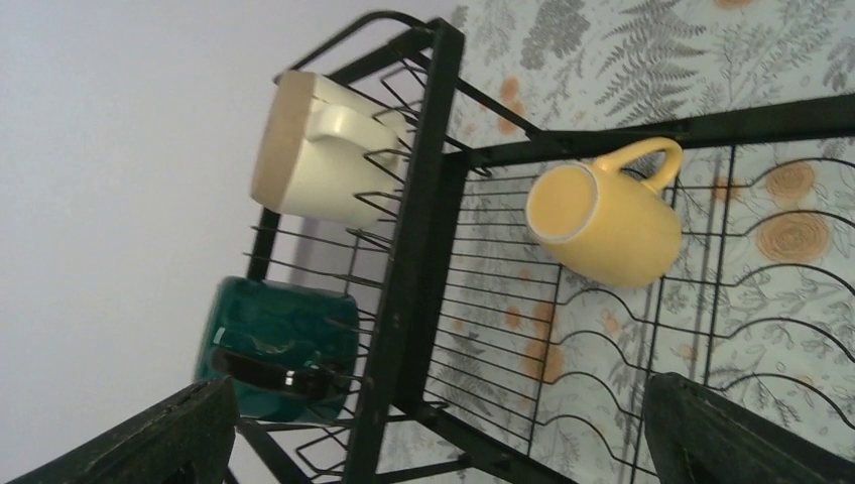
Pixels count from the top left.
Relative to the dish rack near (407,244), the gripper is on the right.
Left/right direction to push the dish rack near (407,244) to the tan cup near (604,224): right.
